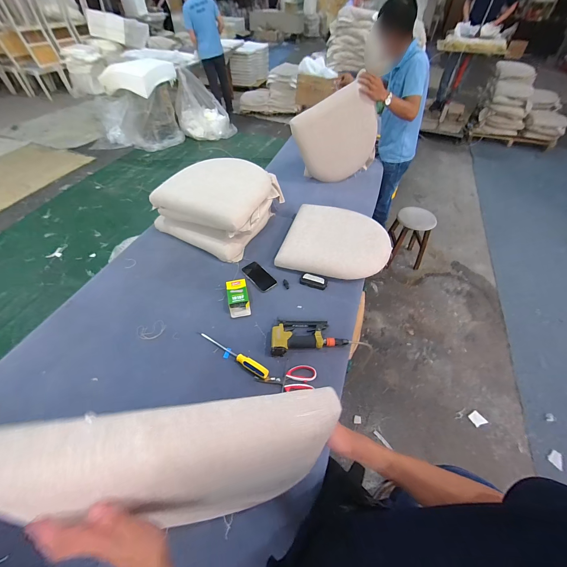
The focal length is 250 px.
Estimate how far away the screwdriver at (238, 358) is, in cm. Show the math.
Edge pixels: (200, 334), (269, 377)
Actual size across the line of sight ≈ 26.5 cm
Apparent size = √((269 − 200)² + (377 − 334)²) = 81 px
Depth = focal length × actual size ÷ apparent size = 250 × 26.5 ÷ 81 = 81.8 cm
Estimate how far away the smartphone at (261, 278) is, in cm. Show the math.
Edge pixels: (247, 264), (270, 288)
Actual size across the line of sight ≈ 13.9 cm
Apparent size = √((270 − 247)² + (288 − 264)²) = 33 px
Depth = focal length × actual size ÷ apparent size = 250 × 13.9 ÷ 33 = 105.3 cm
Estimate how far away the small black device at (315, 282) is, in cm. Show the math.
Edge pixels: (300, 277), (327, 285)
Actual size across the line of sight ≈ 11.5 cm
Apparent size = √((327 − 300)² + (285 − 277)²) = 28 px
Depth = focal length × actual size ÷ apparent size = 250 × 11.5 ÷ 28 = 102.7 cm
